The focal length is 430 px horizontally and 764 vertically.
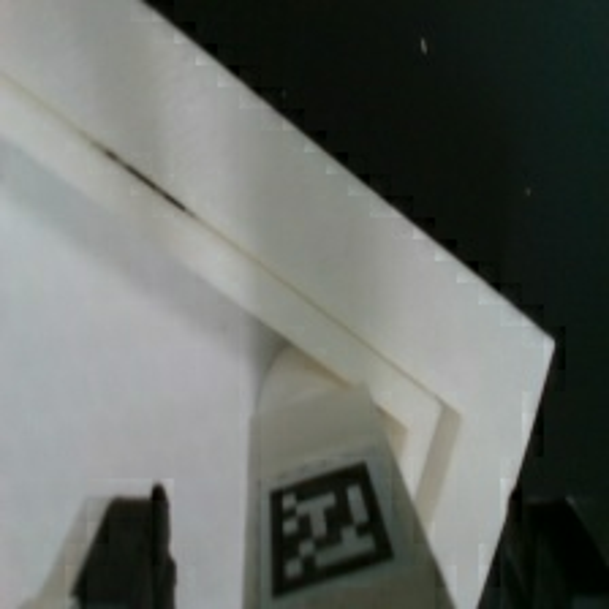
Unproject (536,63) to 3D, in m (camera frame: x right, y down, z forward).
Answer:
(0.071, -0.041, 0.134)

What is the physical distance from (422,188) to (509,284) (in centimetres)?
3.5

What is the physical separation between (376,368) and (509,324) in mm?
36

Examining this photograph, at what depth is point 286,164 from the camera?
10.2 centimetres

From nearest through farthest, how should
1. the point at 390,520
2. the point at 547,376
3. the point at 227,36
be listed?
the point at 390,520 → the point at 227,36 → the point at 547,376

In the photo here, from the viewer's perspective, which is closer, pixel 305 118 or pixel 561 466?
pixel 305 118

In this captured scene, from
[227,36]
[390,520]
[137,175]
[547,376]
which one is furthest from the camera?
[547,376]

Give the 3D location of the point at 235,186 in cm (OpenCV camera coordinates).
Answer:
(-1.7, -1.5, 10.2)

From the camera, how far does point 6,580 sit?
13.4 cm

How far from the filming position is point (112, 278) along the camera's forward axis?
0.13 meters

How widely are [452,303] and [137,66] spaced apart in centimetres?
8.2

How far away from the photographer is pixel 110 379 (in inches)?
5.12

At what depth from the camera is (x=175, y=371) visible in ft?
0.43

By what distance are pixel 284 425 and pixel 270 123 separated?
4.1 centimetres

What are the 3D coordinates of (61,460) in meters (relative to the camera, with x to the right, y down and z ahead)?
(-0.076, 0.028, 0.132)

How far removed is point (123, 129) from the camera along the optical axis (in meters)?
0.10

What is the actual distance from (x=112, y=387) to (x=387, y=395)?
0.08 metres

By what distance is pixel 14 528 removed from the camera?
133 mm

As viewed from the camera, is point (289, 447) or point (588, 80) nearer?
point (289, 447)

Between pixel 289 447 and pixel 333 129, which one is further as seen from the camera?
pixel 333 129

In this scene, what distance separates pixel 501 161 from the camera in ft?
0.45

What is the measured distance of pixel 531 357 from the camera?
115mm

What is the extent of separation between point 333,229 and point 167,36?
45 mm
